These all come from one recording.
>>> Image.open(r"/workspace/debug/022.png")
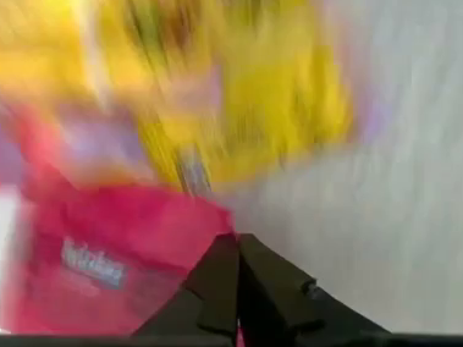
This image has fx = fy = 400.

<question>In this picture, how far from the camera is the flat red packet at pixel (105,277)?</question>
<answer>roughly 0.138m</answer>
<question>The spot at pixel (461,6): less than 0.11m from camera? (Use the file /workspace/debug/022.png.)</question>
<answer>no</answer>
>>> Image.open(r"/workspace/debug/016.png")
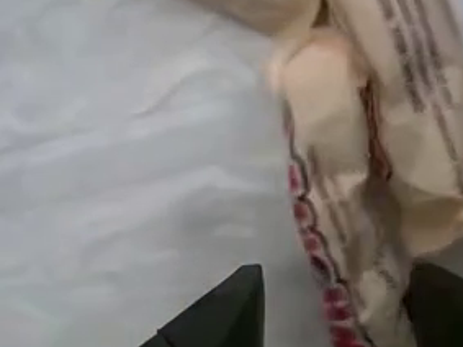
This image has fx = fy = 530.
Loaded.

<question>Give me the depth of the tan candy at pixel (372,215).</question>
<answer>roughly 0.104m</answer>
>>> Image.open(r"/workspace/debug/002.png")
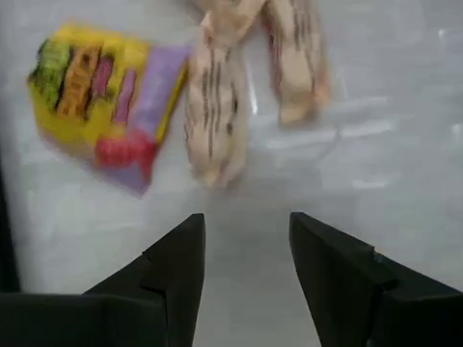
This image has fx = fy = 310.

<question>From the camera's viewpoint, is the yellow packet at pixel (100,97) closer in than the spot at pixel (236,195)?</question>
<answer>yes</answer>
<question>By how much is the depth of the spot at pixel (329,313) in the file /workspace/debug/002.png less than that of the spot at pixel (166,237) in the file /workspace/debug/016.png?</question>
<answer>0.053m</answer>
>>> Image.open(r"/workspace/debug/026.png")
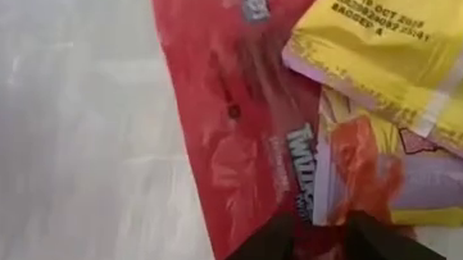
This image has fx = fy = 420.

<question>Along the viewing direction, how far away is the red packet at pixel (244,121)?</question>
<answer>roughly 0.118m</answer>
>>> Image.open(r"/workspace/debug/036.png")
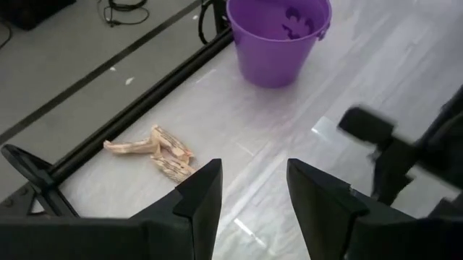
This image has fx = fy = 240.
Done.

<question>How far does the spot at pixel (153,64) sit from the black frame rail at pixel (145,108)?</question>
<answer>roughly 1.326m</answer>
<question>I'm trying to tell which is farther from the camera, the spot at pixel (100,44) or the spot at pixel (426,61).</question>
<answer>the spot at pixel (100,44)</answer>
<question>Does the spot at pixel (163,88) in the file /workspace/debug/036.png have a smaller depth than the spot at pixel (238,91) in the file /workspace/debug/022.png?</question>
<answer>no</answer>
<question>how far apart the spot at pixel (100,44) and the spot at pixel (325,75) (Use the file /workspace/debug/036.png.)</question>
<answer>roughly 1.788m</answer>
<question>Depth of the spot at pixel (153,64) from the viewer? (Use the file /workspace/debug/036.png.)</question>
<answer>roughly 1.582m</answer>
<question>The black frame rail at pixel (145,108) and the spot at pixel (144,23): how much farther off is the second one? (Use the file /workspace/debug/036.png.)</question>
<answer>roughly 1.401m</answer>
